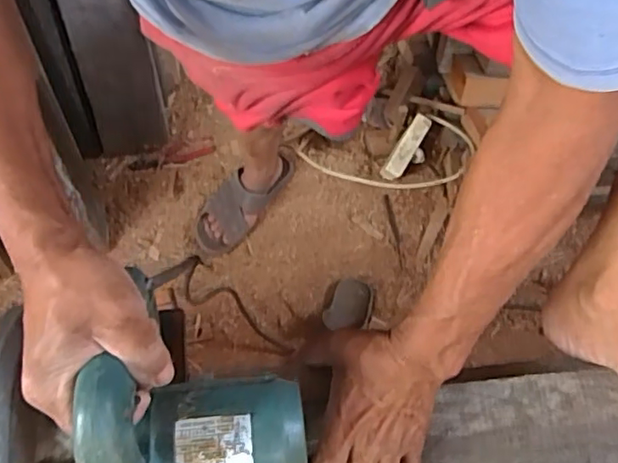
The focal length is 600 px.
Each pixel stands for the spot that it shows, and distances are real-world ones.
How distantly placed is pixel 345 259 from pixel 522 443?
2.715 feet

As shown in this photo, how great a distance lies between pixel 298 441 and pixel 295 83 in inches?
17.01

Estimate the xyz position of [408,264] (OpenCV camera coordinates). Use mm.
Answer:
(222, 73, 1332)

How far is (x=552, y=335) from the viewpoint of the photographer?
57.9 cm

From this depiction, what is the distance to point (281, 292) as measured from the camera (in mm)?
1301

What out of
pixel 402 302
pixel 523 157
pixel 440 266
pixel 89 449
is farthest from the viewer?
pixel 402 302

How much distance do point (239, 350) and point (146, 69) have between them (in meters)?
0.622

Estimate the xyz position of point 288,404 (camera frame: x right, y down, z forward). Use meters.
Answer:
(-0.015, 0.125, 0.431)

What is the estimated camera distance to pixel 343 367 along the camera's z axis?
481 mm

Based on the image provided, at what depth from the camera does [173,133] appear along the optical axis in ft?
4.606

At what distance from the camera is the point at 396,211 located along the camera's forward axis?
135.8 centimetres

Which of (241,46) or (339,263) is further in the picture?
(339,263)

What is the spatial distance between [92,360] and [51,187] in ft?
0.391

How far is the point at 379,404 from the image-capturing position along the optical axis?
0.465m

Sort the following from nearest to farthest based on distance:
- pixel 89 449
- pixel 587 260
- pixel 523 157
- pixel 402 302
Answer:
1. pixel 89 449
2. pixel 523 157
3. pixel 587 260
4. pixel 402 302

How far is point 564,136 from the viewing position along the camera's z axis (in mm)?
364

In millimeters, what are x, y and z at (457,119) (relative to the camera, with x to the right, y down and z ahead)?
(338, -255, 1356)

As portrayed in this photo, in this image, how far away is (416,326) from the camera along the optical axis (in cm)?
45.1

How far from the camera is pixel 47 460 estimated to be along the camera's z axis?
1.280 ft

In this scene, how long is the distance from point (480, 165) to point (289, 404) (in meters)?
0.216

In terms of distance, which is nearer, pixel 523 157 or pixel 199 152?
pixel 523 157

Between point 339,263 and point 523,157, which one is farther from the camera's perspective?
point 339,263

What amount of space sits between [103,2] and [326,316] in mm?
767
